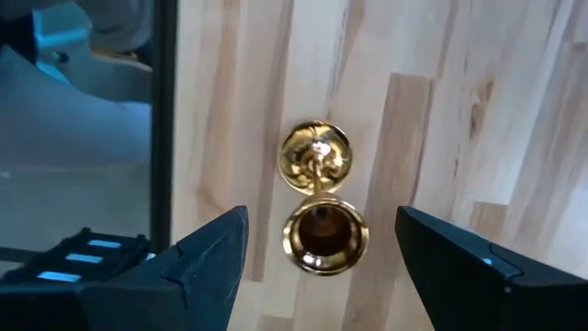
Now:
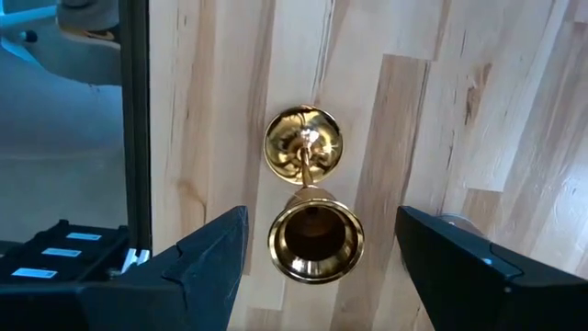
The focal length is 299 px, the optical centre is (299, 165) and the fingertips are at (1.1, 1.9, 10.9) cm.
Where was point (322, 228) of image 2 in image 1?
[331, 228]
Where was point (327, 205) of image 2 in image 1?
[335, 204]
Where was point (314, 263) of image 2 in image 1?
[323, 257]
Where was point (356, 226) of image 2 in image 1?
[360, 221]
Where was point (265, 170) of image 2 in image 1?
[279, 180]
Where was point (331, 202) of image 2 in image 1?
[339, 201]
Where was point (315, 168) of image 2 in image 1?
[326, 179]
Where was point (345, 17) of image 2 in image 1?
[355, 39]
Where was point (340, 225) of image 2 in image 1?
[346, 224]
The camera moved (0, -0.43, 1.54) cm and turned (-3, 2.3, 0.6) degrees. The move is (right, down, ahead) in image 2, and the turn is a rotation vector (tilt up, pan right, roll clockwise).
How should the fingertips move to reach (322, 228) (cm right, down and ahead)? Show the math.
Same point in image 1: (331, 228)
Lens distortion: small
With the camera's turn undone = (331, 228) rotated by (3, -2.3, -0.6) degrees = (319, 211)
Disparity in y = 211 - 228 = -17 px
Pixels from centre = 211 - 165 = 46 px
Depth = (focal length * move down - pixels from centre * move ahead) / disparity = (299 * (-0.43) - 46 * 1.54) / (-17) = (-128.57 - 70.84) / (-17) = -199.41 / (-17) = 11.7 cm
Right of the camera = (x - centre x) * depth / focal length = (322 - 299) * 11.7 / 299 = 0.9 cm
Down from the camera = (y - centre y) * depth / focal length = (228 - 165) * 11.7 / 299 = 2.5 cm
Offset = (right, down, depth) - fingertips = (0.9, 2.5, 11.7) - (1.1, 1.9, 10.9) = (-0.2, 0.6, 0.8) cm
Between the fingers? maybe
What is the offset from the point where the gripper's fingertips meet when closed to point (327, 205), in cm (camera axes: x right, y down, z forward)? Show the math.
Same point in image 1: (335, 204)
Lens distortion: small
With the camera's turn undone = (335, 204) rotated by (3, -2.3, -0.6) degrees = (323, 188)
Disparity in y = 188 - 205 = -17 px
Pixels from centre = 188 - 165 = 23 px
Depth = (focal length * move down - pixels from centre * move ahead) / disparity = (299 * (-0.43) - 23 * 1.54) / (-17) = (-128.57 - 35.42) / (-17) = -163.99 / (-17) = 9.6 cm
Right of the camera = (x - centre x) * depth / focal length = (327 - 299) * 9.6 / 299 = 0.9 cm
Down from the camera = (y - centre y) * depth / focal length = (205 - 165) * 9.6 / 299 = 1.3 cm
Offset = (right, down, depth) - fingertips = (0.9, 1.3, 9.6) - (1.1, 1.9, 10.9) = (-0.2, -0.6, -1.3) cm
Between the fingers? yes
